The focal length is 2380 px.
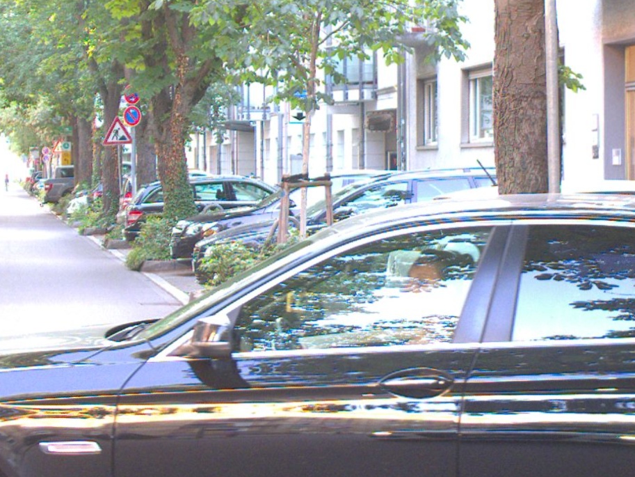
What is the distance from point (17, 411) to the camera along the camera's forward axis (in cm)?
774

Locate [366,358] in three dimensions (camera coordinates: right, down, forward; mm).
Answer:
(158, 387, 7736)

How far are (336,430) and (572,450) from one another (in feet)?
2.45

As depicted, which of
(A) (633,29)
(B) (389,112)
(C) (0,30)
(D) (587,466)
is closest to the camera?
(D) (587,466)

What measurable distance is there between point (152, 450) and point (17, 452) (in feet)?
1.49

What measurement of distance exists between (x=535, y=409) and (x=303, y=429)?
0.74m

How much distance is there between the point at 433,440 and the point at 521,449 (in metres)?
0.28

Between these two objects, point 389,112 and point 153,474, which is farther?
point 389,112

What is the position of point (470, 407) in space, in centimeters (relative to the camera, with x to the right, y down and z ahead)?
(48, 53, 751)

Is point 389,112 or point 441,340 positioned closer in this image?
point 441,340

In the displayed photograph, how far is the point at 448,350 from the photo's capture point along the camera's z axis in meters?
7.98

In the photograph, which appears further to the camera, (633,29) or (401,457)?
(633,29)

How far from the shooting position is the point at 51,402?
7728mm

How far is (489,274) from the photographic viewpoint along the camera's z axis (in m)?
7.81

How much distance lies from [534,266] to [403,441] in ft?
2.32

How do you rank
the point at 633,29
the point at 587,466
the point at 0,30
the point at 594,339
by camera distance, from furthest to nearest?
the point at 0,30
the point at 633,29
the point at 594,339
the point at 587,466

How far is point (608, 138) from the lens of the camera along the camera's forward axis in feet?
120

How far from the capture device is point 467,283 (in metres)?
7.86

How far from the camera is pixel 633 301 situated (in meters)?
7.74

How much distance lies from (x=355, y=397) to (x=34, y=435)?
1.04m

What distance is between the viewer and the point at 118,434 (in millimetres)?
7633

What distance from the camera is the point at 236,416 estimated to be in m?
7.60

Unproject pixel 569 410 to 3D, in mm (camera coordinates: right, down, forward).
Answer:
(799, 539, 7556)
